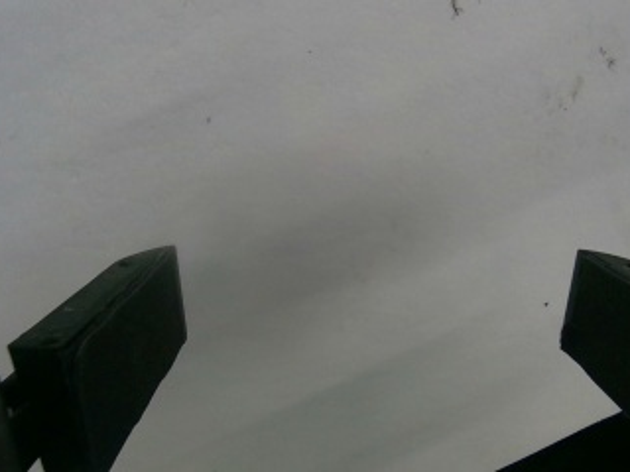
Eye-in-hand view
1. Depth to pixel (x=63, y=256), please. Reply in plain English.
The distance between the lens and pixel (x=63, y=256) is 124 millimetres.
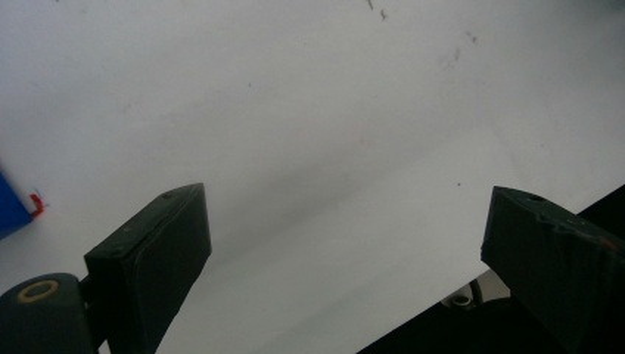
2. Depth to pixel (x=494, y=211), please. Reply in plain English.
The distance between the lens and pixel (x=494, y=211) is 89 millimetres.
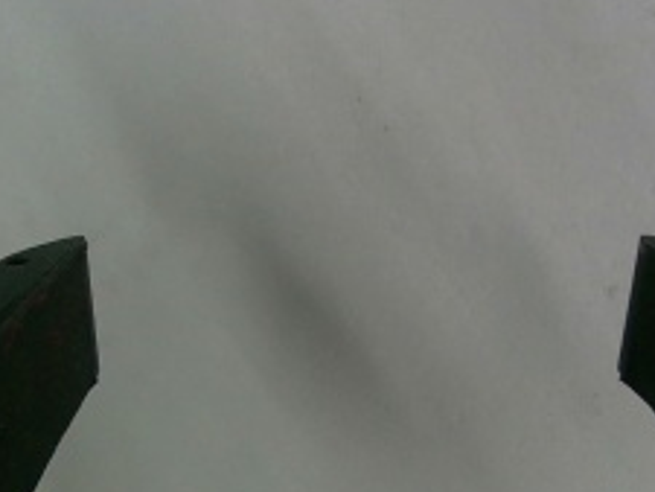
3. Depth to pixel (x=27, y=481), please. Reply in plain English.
The distance between the lens and pixel (x=27, y=481) is 74 millimetres.
